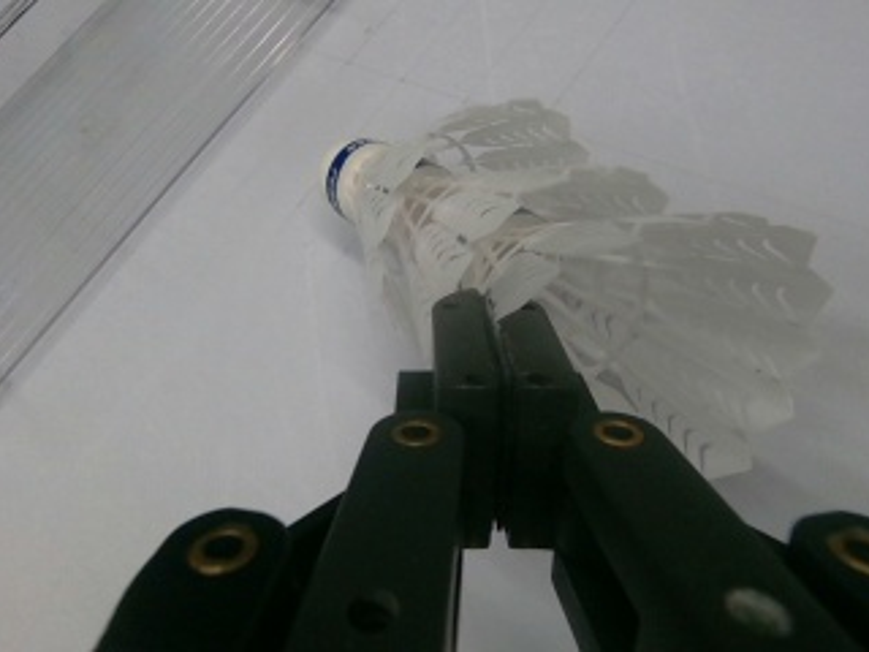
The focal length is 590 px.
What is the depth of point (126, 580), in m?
0.166
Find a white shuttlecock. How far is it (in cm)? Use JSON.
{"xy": [682, 297], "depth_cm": 12.4}
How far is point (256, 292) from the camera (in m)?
0.194
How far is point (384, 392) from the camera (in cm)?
16.3
